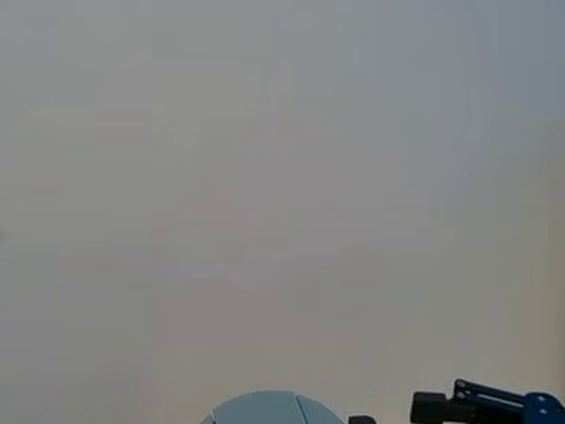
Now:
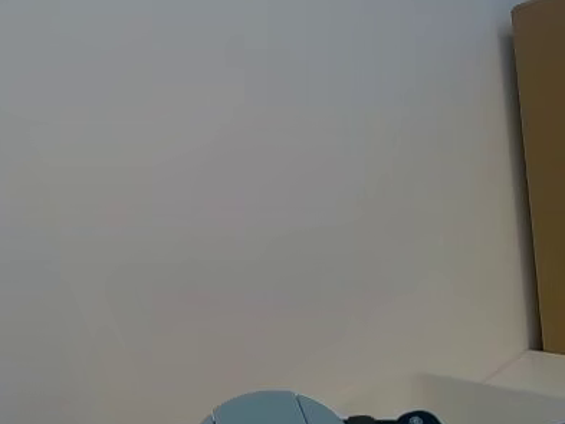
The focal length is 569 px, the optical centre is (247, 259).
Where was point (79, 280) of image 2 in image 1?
[182, 275]
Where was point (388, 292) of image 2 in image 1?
[446, 344]
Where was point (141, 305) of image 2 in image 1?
[229, 309]
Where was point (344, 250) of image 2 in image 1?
[413, 296]
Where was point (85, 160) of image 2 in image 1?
[207, 167]
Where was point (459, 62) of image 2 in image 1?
[543, 140]
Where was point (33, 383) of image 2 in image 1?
[125, 361]
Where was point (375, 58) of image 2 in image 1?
[469, 122]
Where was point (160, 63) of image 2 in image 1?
[285, 93]
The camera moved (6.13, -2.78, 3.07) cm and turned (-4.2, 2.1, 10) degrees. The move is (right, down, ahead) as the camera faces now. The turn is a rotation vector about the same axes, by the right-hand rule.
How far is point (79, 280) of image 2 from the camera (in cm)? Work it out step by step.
In image 1: (182, 275)
Lens distortion: small
With the camera's turn undone = (182, 275) rotated by (4.2, -2.1, -10) degrees = (161, 246)
Parallax in x = 161 - 79 = 82 px
Pixels from centre = 161 - 247 = -86 px
Depth = (focal length · move right - pixels from centre · move ahead) / parallax = (569 · 6.13 - (-86) · 3.07) / 82 = (3487.97 - (-264.02)) / 82 = 3751.99 / 82 = 45.8 cm
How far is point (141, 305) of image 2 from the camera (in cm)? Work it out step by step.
In image 1: (229, 309)
Lens distortion: small
With the camera's turn undone = (229, 309) rotated by (4.2, -2.1, -10) degrees = (214, 272)
Parallax in x = 214 - 141 = 73 px
Pixels from centre = 214 - 247 = -33 px
Depth = (focal length · move right - pixels from centre · move ahead) / parallax = (569 · 6.13 - (-33) · 3.07) / 73 = (3487.97 - (-101.31)) / 73 = 3589.28 / 73 = 49.2 cm
